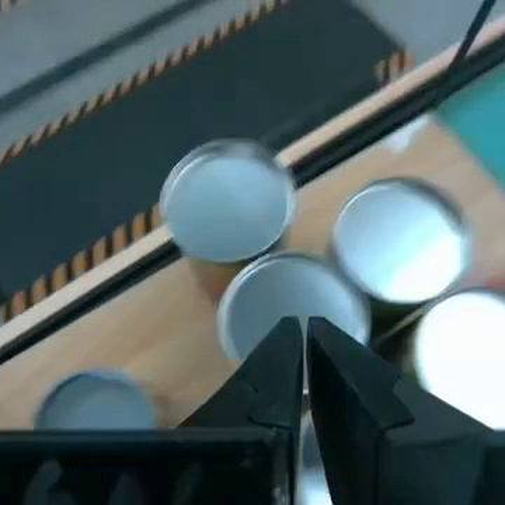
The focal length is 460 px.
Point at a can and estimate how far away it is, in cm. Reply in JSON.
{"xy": [227, 190], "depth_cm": 24.5}
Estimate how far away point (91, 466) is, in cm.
3.5
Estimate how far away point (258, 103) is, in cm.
140.6
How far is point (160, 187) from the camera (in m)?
1.325
